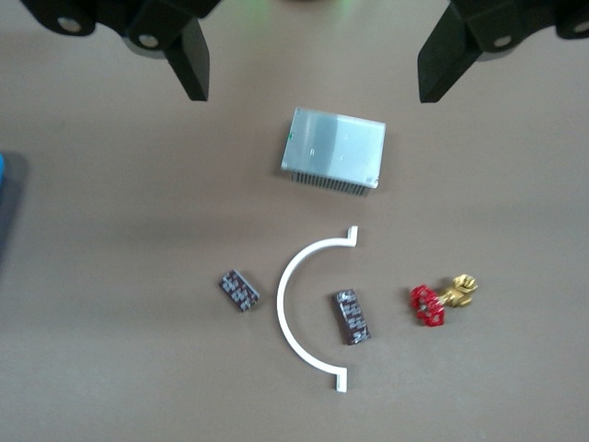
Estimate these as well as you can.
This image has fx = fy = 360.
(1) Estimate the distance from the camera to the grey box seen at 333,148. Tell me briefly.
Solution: I'd say 48.5 cm.
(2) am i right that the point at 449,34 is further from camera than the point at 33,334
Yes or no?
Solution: no
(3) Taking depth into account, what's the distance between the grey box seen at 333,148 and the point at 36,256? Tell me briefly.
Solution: It's about 42.2 cm.
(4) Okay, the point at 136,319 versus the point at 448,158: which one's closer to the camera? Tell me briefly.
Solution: That's the point at 136,319.
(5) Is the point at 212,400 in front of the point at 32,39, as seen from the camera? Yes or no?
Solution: yes
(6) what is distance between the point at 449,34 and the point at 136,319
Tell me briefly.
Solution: I get 45.0 cm.
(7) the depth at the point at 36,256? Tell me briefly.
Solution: Around 47.0 cm.
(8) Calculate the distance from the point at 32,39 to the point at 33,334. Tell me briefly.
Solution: Around 48.3 cm, point to point.
